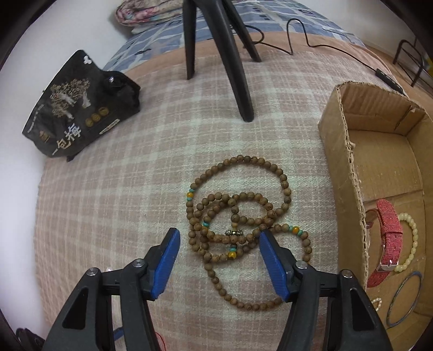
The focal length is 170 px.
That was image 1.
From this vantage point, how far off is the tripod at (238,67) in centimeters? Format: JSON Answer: {"answer_cm": 13.3}
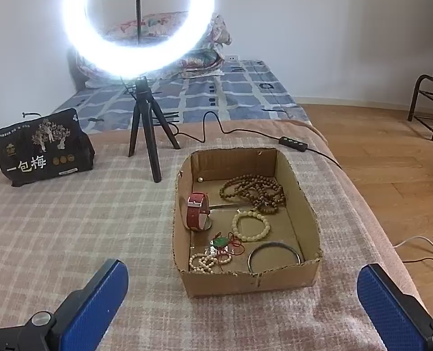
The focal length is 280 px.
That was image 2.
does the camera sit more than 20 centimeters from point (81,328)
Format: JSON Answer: {"answer": false}
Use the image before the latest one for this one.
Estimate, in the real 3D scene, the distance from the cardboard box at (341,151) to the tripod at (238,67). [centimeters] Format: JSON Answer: {"answer_cm": 12.2}
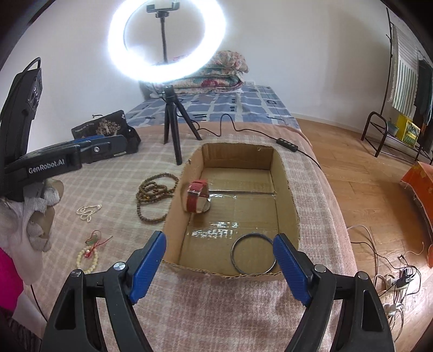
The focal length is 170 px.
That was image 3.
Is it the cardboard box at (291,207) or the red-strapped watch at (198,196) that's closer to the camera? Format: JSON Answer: {"answer": "cardboard box"}
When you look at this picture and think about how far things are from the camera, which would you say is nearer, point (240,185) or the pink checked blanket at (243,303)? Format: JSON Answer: {"answer": "pink checked blanket at (243,303)"}
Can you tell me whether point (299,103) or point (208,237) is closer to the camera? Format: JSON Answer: {"answer": "point (208,237)"}
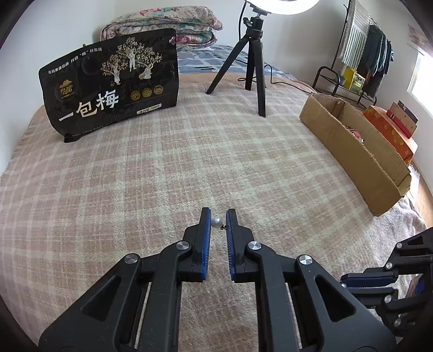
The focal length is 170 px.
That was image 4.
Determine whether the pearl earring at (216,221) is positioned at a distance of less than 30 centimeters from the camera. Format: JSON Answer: {"answer": true}
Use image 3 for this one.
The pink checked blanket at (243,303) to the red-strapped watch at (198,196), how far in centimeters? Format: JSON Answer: {"answer_cm": 17.5}
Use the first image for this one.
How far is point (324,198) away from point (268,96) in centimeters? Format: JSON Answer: {"answer_cm": 13.3}
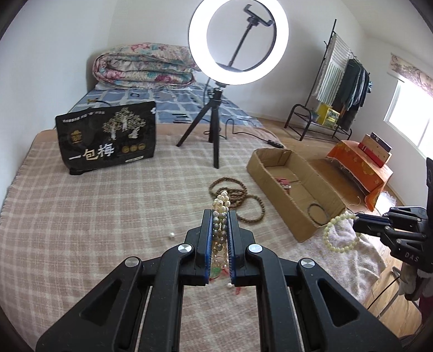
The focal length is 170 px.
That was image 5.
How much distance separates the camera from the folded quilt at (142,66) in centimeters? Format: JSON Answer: {"answer_cm": 84.3}
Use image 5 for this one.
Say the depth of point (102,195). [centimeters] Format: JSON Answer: {"answer_cm": 28.1}
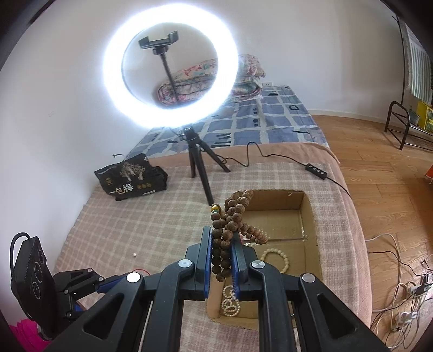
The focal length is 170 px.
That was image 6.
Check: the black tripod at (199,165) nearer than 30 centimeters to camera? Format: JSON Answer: {"answer": false}
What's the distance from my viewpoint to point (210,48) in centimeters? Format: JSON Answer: {"answer_cm": 107.1}
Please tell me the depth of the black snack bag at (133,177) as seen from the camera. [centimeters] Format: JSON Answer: {"answer_cm": 47.8}
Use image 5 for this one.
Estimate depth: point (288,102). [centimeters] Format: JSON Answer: {"answer_cm": 203.2}
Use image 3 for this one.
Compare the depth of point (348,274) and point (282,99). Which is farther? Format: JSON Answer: {"answer": "point (282,99)"}
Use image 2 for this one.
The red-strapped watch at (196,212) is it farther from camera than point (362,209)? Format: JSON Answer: {"answer": false}
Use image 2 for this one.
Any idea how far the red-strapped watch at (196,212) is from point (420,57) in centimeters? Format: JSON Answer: {"answer_cm": 217.6}
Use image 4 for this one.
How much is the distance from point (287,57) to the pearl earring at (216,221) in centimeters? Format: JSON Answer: {"answer_cm": 203.0}
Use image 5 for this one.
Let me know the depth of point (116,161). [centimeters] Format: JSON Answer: {"answer_cm": 35.0}
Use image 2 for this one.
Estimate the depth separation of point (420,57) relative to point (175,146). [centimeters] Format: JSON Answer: {"answer_cm": 90.7}
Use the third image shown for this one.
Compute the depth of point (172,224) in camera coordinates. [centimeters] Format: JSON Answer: {"answer_cm": 22.7}
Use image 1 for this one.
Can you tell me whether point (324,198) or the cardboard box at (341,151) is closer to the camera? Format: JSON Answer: {"answer": "cardboard box at (341,151)"}
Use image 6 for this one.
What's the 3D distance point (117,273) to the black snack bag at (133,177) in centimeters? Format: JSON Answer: {"answer_cm": 29.3}
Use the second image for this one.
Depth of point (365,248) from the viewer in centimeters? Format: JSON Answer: {"answer_cm": 35.4}
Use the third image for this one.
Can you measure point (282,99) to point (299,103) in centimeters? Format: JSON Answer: {"answer_cm": 19.0}
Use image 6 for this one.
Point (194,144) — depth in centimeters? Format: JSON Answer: {"answer_cm": 38.5}
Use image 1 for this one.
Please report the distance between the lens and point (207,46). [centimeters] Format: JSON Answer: {"answer_cm": 24.2}
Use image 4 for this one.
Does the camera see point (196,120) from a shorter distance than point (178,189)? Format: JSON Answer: {"answer": false}
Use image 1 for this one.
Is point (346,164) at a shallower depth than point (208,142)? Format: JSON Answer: {"answer": true}
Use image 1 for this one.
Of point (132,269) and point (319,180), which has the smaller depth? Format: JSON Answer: {"answer": "point (132,269)"}
